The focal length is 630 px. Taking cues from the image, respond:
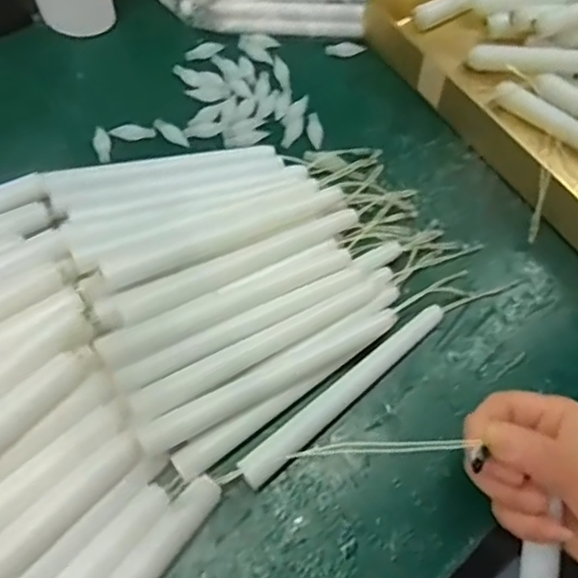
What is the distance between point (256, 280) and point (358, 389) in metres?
0.089

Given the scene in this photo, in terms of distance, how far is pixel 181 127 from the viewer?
461 millimetres

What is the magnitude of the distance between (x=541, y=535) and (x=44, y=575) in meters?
0.238

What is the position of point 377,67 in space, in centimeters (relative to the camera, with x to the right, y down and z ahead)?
(7.2, -17.8, 49.0)

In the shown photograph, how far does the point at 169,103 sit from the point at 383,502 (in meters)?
0.314

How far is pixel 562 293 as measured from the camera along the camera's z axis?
16.07 inches

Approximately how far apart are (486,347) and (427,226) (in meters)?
0.090

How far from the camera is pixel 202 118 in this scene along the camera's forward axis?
1.525 ft

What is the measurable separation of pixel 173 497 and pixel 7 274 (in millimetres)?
150

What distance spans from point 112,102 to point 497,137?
0.281 m

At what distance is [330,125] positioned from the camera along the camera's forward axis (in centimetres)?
46.1

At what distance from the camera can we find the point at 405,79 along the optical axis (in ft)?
1.578

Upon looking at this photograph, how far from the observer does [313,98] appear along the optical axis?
472mm

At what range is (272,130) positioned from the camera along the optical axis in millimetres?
458

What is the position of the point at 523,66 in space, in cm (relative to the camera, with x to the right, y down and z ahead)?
(18.2, -17.3, 46.3)

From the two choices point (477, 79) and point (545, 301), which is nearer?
point (545, 301)

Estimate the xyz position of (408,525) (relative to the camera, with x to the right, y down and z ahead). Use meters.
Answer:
(0.065, 0.126, 0.344)

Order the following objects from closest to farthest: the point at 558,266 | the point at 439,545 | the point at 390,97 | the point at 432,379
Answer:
1. the point at 439,545
2. the point at 432,379
3. the point at 558,266
4. the point at 390,97

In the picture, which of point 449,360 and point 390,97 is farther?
point 390,97

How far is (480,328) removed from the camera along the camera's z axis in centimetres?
39.2

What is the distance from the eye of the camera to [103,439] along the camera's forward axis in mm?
345

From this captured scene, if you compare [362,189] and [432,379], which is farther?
[362,189]

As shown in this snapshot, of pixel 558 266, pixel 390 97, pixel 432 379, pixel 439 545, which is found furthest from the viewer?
pixel 390 97
